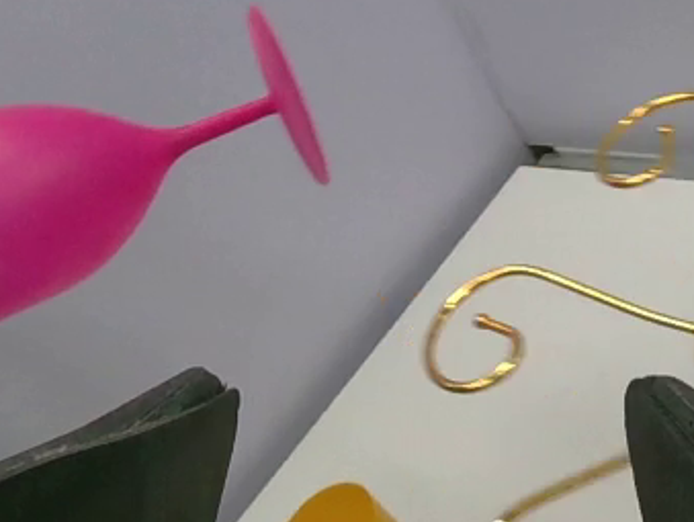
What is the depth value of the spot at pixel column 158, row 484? 113 mm.
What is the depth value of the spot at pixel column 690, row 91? 740 mm.
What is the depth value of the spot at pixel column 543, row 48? 843 mm.
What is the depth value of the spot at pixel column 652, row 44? 731 mm.
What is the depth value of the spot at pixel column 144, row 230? 760 mm.
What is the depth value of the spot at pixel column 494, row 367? 761 mm.
